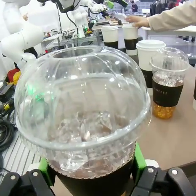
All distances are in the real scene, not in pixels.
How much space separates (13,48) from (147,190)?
0.81 m

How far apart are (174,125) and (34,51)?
10.191 ft

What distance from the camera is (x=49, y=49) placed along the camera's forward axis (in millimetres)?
2778

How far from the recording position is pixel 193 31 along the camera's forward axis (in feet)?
5.34

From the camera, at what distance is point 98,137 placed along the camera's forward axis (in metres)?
0.08

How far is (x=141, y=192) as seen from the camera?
0.240 feet

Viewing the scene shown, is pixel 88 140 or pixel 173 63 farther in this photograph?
pixel 173 63

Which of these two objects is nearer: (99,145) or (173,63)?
(99,145)

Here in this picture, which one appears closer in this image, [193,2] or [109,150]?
[109,150]

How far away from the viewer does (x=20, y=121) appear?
0.260ft

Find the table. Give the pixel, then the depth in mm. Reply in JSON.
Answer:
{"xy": [183, 135], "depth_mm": 311}

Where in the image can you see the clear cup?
[83, 105]

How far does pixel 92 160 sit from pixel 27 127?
0.133 ft

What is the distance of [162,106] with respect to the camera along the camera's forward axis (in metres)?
0.34

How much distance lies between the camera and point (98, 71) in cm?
8.6

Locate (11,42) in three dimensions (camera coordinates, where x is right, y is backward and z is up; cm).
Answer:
(-44.0, -64.7, 28.0)

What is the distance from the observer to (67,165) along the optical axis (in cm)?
8.2

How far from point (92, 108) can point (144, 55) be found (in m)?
0.36

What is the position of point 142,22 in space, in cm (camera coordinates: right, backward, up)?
(21.5, -66.5, 37.2)
